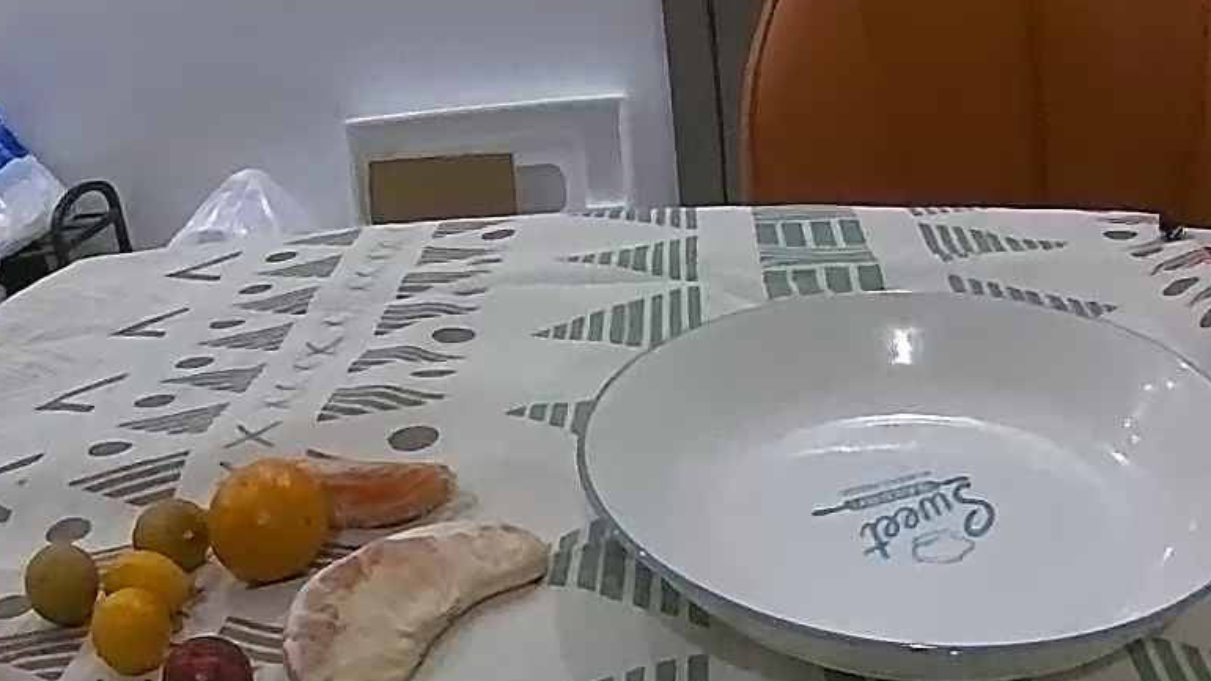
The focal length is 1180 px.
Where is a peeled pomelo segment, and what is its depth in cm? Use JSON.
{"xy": [367, 620], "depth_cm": 32.8}
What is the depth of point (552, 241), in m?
0.609
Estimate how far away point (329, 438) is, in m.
0.443
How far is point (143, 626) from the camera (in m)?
0.337
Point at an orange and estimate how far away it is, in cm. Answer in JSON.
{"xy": [271, 505], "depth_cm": 36.4}
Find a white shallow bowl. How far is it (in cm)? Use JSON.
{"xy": [900, 485], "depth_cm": 36.4}
